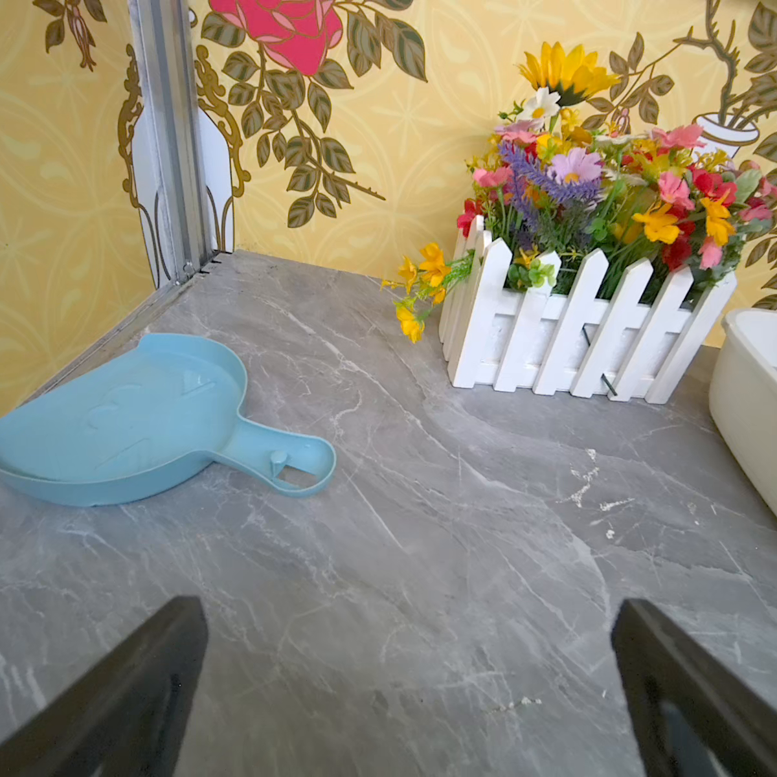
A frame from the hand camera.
In the direction the fingers point, how far is the white picket flower box at 512,338 ahead of the jaws, in inches? Just the number. -> 10.0
Q: lateral offset of the white picket flower box at 512,338 from the end effector's fingertips. In inches, please. Just the number. Use signs: + is left. -> -3.4
How far should the hand move laterally to line up with the blue dustpan at 107,441, in inches? Just the number. Positive means left. -> +7.1
